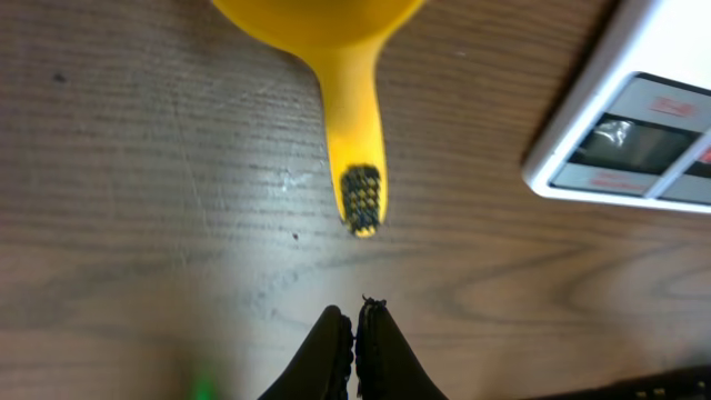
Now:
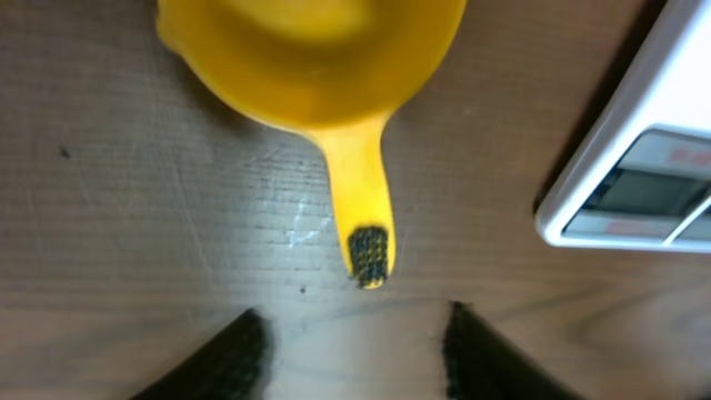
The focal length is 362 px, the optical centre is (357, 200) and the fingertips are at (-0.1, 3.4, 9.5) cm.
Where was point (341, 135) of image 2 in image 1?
[335, 60]
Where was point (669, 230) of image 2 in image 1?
[650, 185]
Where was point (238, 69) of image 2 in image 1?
out of view
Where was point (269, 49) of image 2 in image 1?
out of view
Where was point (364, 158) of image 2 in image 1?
[358, 88]
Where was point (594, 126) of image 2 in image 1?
[582, 72]
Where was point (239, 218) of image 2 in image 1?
[234, 156]
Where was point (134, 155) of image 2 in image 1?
[130, 83]
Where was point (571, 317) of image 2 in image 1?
[557, 277]
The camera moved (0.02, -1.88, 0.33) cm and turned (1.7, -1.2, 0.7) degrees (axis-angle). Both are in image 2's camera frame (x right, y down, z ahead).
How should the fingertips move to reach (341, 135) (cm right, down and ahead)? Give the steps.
Match in image 1: (335, 60)
Lens distortion: small
With the camera's turn undone = (335, 60) rotated by (-1.7, 1.2, -0.7) degrees = (341, 73)
Parallax in y = 73 − 135 = -62 px
Pixels from centre = 73 − 200 = -127 px
Depth = (focal length × move down − pixels from centre × move ahead) ÷ parallax = (362 × (-1.88) − (-127) × 0.33) ÷ (-62) = (-680.56 − (-41.91)) ÷ (-62) = -638.65 ÷ (-62) = 10.3 cm
Right of the camera = (x − centre x) × depth ÷ focal length = (341 − 357) × 10.3 ÷ 362 = -0.5 cm
Down from the camera = (y − centre y) × depth ÷ focal length = (135 − 200) × 10.3 ÷ 362 = -1.8 cm
Offset = (right, down, depth) − fingertips = (-0.5, -1.8, 10.3) − (-0.1, 3.4, 9.5) = (-0.4, -5.2, 0.8) cm
Is that point where the fingertips would close? no
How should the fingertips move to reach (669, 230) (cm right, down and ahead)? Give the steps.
Match in image 1: (650, 185)
Lens distortion: small
With the camera's turn undone = (650, 185) rotated by (-1.7, 1.2, -0.7) degrees = (662, 192)
Parallax in y = 192 − 230 = -38 px
Pixels from centre = 192 − 200 = -8 px
Depth = (focal length × move down − pixels from centre × move ahead) ÷ parallax = (362 × (-1.88) − (-8) × 0.33) ÷ (-38) = (-680.56 − (-2.64)) ÷ (-38) = -677.92 ÷ (-38) = 17.8 cm
Right of the camera ≈ 15.5 cm
Down from the camera ≈ 1.5 cm
Offset = (right, down, depth) − fingertips = (15.5, 1.5, 17.8) − (-0.1, 3.4, 9.5) = (15.6, -1.9, 8.3) cm
Is that point where the fingertips would close? no
